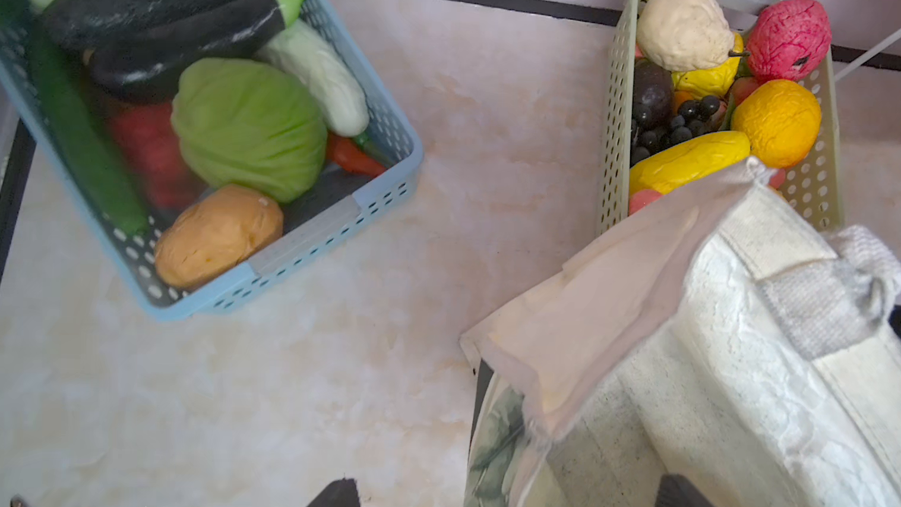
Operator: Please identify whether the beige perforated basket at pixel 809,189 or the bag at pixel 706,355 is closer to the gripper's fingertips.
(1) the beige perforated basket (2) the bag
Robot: 2
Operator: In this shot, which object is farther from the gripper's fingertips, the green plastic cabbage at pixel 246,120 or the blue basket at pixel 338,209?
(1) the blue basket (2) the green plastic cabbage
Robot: 2
